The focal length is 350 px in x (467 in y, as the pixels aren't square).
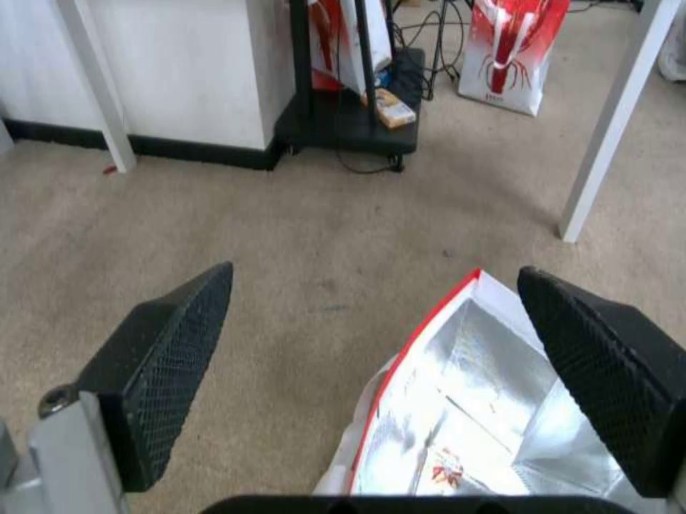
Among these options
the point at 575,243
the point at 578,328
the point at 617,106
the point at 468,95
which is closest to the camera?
the point at 578,328

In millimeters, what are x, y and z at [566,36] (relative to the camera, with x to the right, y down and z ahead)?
(1151, -864, 1744)

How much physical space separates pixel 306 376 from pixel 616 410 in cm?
53.3

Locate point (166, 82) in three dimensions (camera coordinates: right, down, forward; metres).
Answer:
(-0.468, -0.354, 0.909)

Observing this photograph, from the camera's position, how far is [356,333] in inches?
25.07

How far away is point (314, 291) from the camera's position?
70.1cm

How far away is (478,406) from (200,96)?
0.87 metres

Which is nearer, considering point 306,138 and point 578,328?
point 578,328

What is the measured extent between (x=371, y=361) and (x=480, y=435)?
22.6 cm

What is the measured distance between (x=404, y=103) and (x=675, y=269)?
0.72m

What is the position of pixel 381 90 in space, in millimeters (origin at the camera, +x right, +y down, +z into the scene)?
(121, -389, 1052)

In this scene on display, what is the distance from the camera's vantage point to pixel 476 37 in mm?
1165

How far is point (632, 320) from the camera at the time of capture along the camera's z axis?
85 mm

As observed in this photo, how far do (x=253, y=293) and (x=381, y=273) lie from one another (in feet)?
0.88

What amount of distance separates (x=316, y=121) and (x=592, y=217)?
74.5cm

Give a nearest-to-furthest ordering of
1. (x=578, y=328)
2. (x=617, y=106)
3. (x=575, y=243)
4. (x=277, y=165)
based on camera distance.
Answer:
(x=578, y=328) < (x=617, y=106) < (x=575, y=243) < (x=277, y=165)

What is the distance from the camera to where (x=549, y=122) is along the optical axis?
1.16 m

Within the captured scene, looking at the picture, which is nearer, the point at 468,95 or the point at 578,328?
the point at 578,328

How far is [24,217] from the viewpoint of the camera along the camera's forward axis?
0.86m

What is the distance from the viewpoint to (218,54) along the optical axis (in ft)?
2.78

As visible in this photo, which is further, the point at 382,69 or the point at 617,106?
the point at 382,69

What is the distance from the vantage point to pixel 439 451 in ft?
1.47

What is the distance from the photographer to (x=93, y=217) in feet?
2.83
